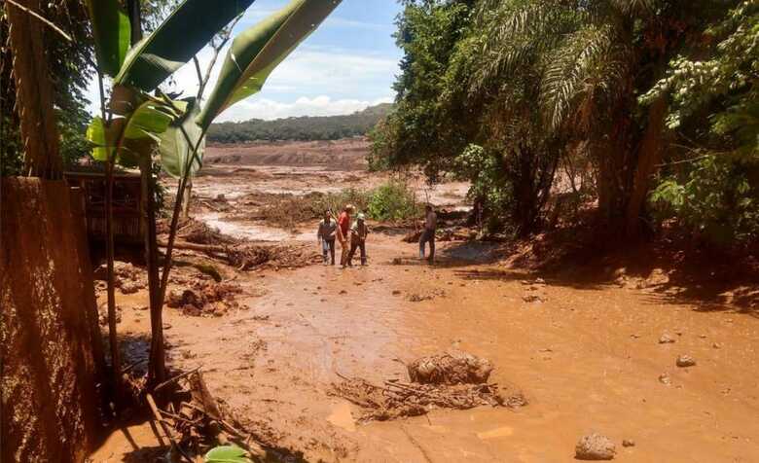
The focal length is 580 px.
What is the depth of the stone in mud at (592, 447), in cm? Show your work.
Edges: (575, 447), (615, 447)
True size ≈ 28.9 cm
Size in the image = 615 - 575 = 40 px
Distance from the camera = focal length · true size / size in the image = 580 · 28.9 / 40 = 419.1 cm
